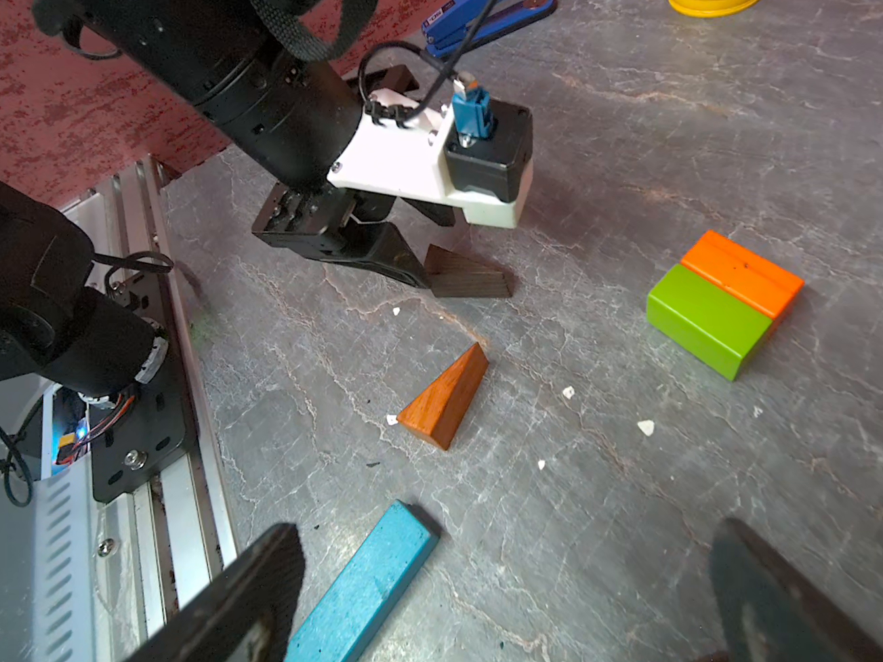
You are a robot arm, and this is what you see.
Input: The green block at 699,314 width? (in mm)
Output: about 38 mm
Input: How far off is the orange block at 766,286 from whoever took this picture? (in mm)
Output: about 256 mm
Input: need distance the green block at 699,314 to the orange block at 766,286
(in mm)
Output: about 40 mm
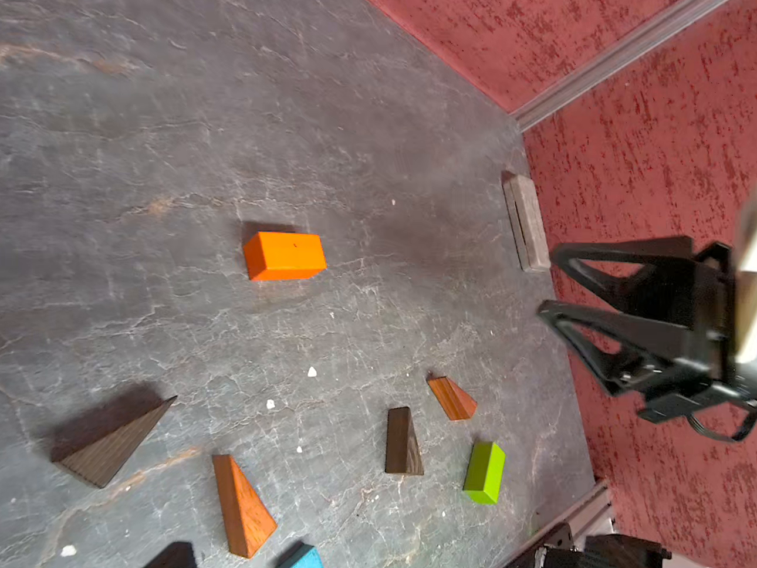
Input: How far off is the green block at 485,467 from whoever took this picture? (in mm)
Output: about 469 mm
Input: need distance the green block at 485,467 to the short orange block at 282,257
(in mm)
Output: about 323 mm
